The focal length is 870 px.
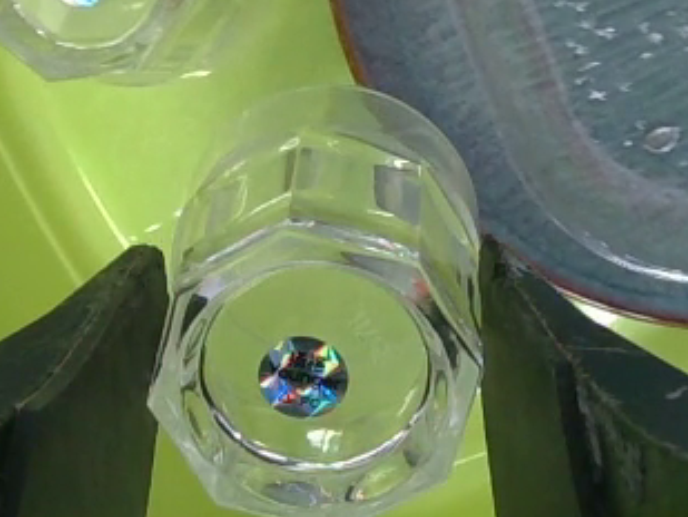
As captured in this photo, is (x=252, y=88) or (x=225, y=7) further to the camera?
(x=252, y=88)

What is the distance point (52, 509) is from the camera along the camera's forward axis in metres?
0.085

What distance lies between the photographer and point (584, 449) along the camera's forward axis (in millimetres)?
86

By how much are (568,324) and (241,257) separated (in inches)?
1.84

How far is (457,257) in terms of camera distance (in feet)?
0.459

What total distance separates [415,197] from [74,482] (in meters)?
0.072

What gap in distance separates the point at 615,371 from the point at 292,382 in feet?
0.173

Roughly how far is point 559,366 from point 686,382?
13mm

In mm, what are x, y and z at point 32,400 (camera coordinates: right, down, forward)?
(-30, 13, 84)

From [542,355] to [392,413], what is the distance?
38 millimetres

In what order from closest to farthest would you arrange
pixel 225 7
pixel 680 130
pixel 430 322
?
pixel 430 322 < pixel 225 7 < pixel 680 130

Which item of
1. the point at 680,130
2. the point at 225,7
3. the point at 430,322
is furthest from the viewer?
the point at 680,130

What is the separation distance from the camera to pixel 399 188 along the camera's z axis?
14.2 centimetres

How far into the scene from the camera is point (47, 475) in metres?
0.083

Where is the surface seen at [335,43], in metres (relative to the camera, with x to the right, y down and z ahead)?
(-0.002, -0.059, 0.236)

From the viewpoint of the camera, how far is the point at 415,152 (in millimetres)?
155

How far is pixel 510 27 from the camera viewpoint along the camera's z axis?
0.681ft

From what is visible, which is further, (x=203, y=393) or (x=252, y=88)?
(x=252, y=88)

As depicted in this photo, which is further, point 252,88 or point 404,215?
point 252,88

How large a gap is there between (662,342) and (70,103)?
0.604 feet

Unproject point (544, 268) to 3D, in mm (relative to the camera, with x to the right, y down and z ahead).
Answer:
(51, 2, 224)

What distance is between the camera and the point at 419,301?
0.416ft

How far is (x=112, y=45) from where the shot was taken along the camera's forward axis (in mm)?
173
